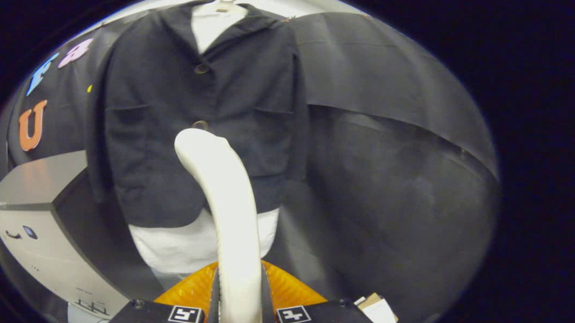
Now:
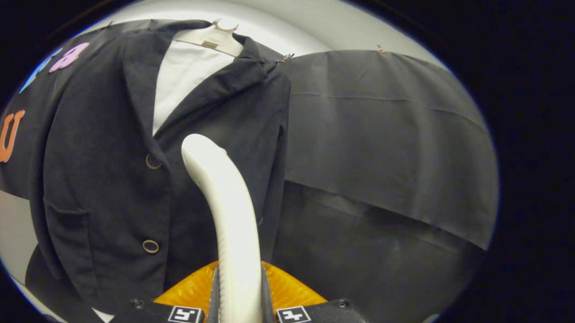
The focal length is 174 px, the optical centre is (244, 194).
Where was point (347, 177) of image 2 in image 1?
[364, 98]
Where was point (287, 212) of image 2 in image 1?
[320, 135]
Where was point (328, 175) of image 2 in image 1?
[348, 98]
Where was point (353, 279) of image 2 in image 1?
[390, 197]
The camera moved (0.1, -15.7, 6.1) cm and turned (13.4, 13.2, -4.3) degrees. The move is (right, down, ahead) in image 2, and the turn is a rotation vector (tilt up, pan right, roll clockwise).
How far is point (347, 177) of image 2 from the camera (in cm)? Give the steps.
In image 1: (364, 98)
Lens distortion: too large to triangulate
Depth by eye ≈ 41.8 cm
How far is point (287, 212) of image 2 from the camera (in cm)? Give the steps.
In image 1: (320, 135)
Lens distortion: too large to triangulate
Depth by eye ≈ 57.7 cm
